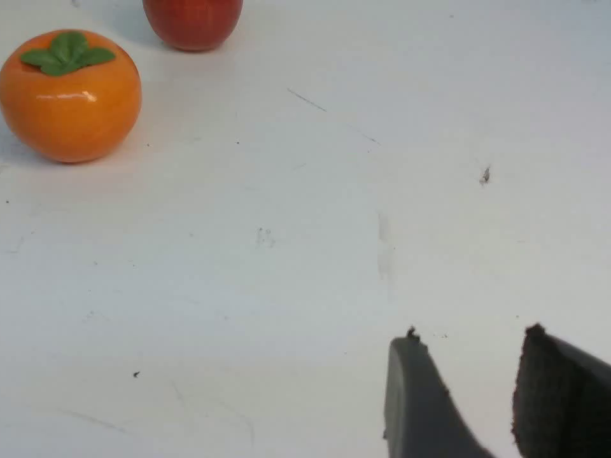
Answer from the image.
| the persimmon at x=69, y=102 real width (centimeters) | 8.1 |
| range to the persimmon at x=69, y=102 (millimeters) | 321 |
